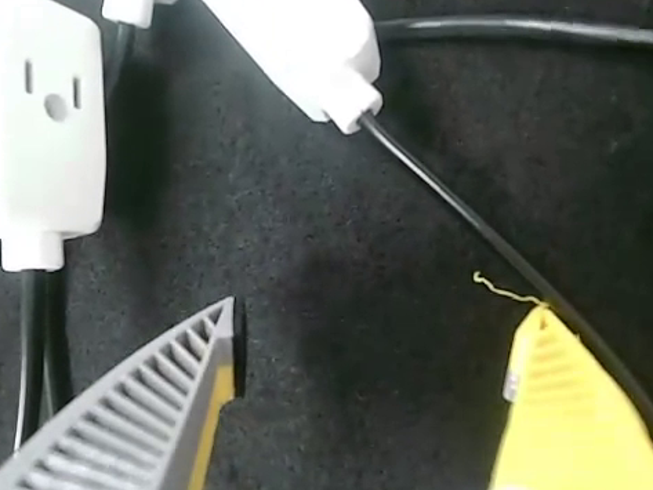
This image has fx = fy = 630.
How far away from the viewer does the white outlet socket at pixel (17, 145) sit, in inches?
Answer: Around 4.5 in.
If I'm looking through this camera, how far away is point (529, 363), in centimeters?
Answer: Roughly 9.5 cm from the viewpoint.
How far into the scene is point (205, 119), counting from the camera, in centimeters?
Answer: Around 14.2 cm.
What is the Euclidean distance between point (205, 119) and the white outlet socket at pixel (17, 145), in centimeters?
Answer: Around 4.2 cm.
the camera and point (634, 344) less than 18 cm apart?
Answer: yes
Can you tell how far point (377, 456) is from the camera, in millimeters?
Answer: 133 mm or so.
